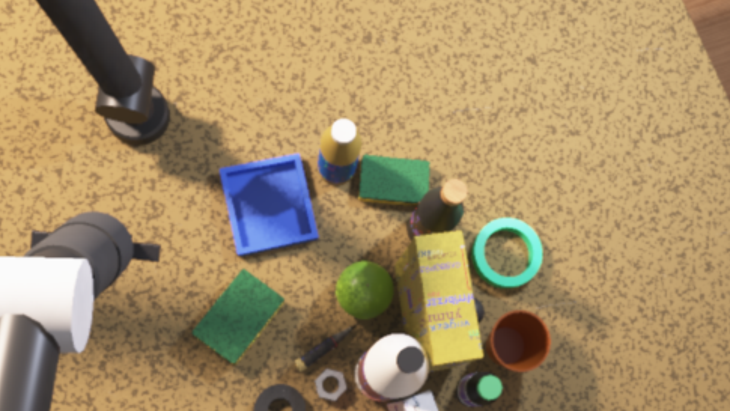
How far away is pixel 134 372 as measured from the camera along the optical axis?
123.8 cm

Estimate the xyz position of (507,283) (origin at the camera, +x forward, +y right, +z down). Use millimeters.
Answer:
(1287, 209, 115)

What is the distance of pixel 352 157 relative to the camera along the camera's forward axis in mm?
1206

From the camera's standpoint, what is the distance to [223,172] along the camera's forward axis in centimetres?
129.3

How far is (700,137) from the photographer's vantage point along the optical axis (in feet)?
4.584

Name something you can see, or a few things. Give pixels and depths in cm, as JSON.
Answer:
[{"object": "bottle", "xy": [392, 368], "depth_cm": 102.5}, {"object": "tray", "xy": [268, 205], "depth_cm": 130.6}, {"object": "box", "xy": [438, 300], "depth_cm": 108.5}]

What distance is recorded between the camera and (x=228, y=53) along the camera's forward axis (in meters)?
1.358

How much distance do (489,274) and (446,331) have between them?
23.4 cm

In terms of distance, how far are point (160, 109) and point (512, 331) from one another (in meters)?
0.598

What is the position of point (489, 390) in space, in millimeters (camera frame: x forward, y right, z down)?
(1145, 163, 242)

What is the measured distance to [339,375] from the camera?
1.239 meters

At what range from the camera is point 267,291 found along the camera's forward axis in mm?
1245

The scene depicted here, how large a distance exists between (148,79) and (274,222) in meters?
0.263

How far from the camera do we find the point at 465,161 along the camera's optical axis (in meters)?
1.352
